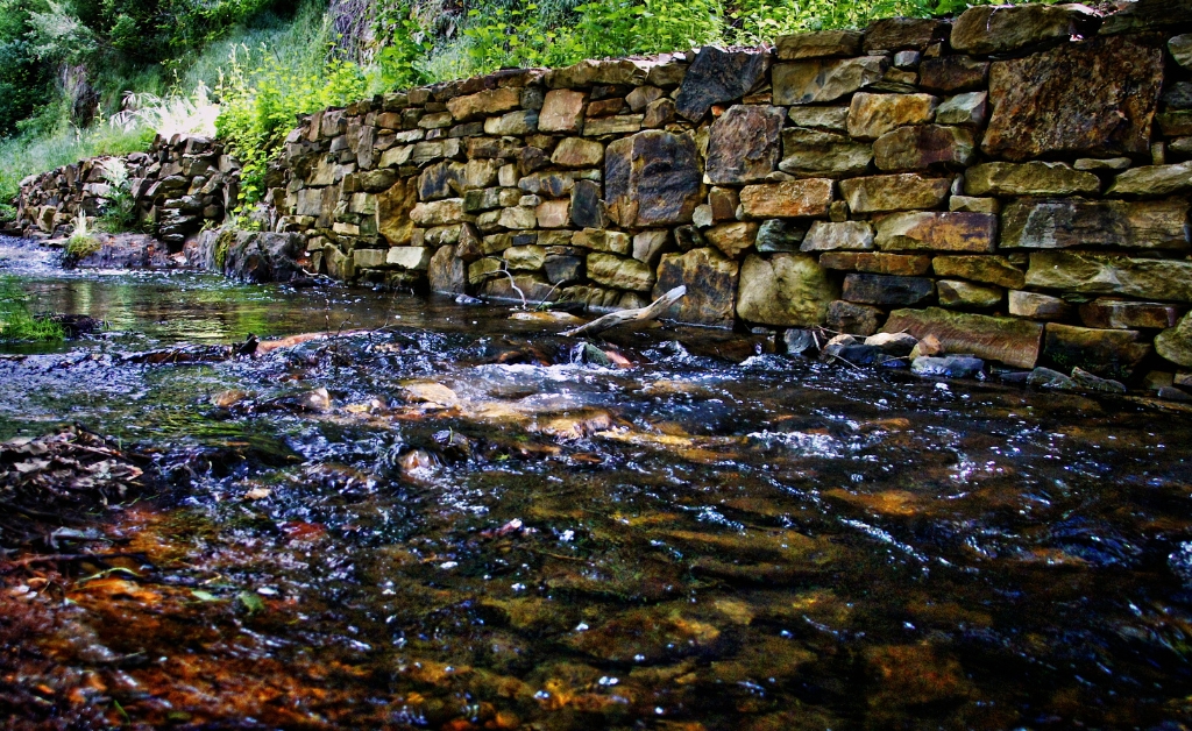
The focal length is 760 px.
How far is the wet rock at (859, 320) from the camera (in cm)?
485.5
